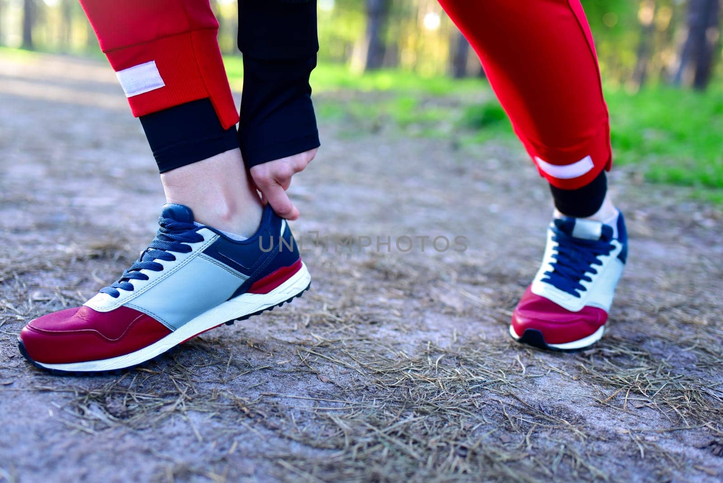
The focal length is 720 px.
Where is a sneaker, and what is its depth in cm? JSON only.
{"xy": [171, 295], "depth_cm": 64.3}
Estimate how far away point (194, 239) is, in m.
0.649
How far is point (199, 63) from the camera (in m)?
0.634
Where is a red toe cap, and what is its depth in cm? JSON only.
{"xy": [90, 334], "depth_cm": 61.6}
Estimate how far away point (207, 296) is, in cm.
65.9
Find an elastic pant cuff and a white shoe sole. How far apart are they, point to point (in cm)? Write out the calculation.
Elastic pant cuff: pixel (186, 134), depth ~ 63.3 cm
White shoe sole: pixel (197, 324), depth ~ 66.4 cm
Difference in the image plane ~ 17.0 cm
Depth difference = 66.4 - 63.3 = 3.1 cm
Straight-line distance = sqrt(difference in the image plane**2 + depth difference**2) = sqrt(17.0**2 + 3.1**2) = 17.3 cm
